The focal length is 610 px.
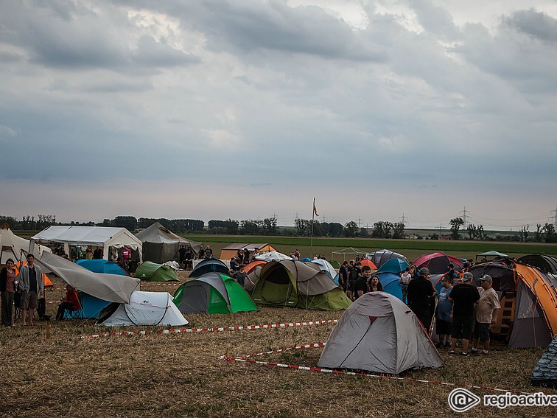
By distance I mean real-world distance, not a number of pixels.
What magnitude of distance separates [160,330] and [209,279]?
3.99m

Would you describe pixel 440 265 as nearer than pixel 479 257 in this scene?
Yes

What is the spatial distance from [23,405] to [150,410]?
1.73m

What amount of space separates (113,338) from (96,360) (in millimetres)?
2308

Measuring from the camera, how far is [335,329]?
35.4 feet

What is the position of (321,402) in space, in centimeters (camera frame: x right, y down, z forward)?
(60, 269, 847)

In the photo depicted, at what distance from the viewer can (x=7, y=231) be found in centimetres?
3285

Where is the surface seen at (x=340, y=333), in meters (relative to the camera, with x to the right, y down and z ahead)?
(1.08, 2.19, 10.69)

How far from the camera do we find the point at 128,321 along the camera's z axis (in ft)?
49.4

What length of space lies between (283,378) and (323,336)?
4.67m

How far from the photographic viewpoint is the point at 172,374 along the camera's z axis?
32.8 feet

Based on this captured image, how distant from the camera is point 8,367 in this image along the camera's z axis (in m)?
10.1

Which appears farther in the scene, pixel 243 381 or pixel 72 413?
pixel 243 381

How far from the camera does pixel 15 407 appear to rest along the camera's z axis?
26.2 ft

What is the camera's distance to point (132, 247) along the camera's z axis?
37923mm

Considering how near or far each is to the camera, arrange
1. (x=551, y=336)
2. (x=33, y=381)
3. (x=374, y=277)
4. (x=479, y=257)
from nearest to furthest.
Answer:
(x=33, y=381) → (x=551, y=336) → (x=374, y=277) → (x=479, y=257)

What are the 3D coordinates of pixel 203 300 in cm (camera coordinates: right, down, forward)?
(-220, 269, 1785)

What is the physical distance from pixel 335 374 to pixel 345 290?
12.5 metres

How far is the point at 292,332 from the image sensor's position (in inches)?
586

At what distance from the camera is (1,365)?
10.3 metres

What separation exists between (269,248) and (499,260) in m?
28.1

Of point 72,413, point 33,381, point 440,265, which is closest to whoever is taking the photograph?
point 72,413

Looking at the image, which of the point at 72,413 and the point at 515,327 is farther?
the point at 515,327
